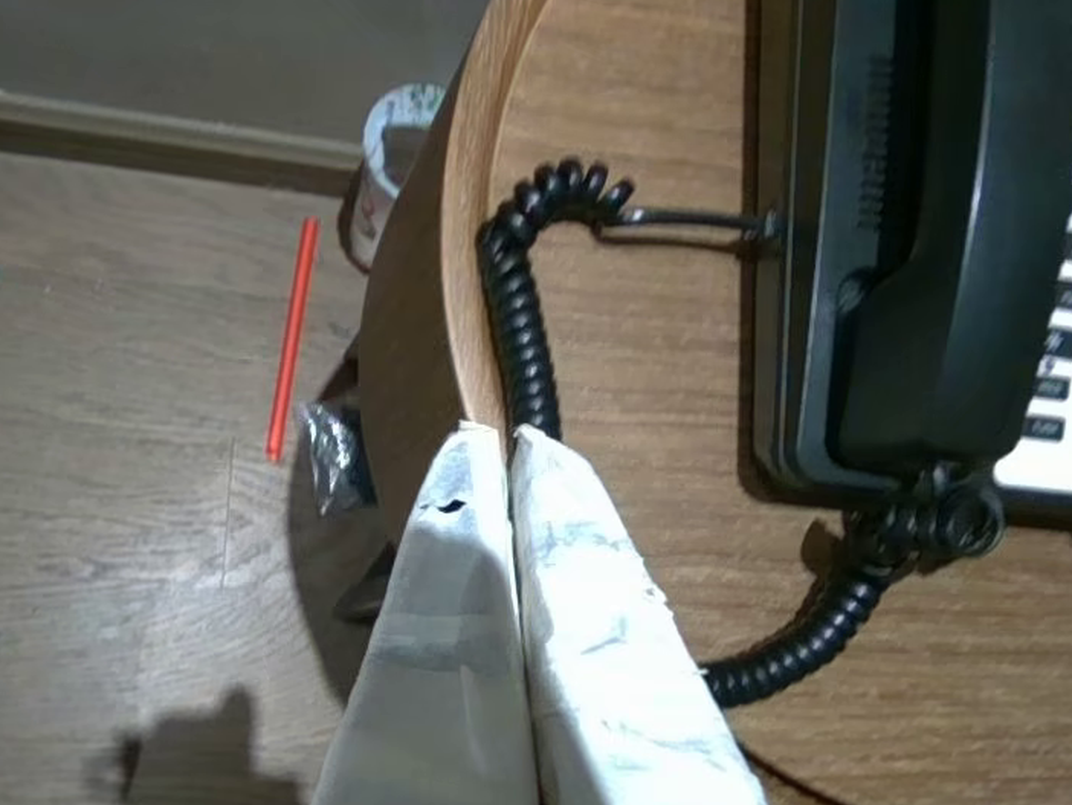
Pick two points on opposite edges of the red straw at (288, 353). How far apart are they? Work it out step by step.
Real size ~ 23.8 cm
Edges: (271, 460), (312, 217)
Size in the image = sqrt((312 - 271)**2 + (460 - 217)**2) = 246 px
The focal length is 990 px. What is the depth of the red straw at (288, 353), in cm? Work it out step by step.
Distance = focal length * real size / size in the image = 990 * 23.8 / 246 = 95.8 cm
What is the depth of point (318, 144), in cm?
86.9
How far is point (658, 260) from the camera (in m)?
0.33
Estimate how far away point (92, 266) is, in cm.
88.6
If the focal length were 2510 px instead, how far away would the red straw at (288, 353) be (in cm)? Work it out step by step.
Distance = focal length * real size / size in the image = 2510 * 23.8 / 246 = 242.8 cm
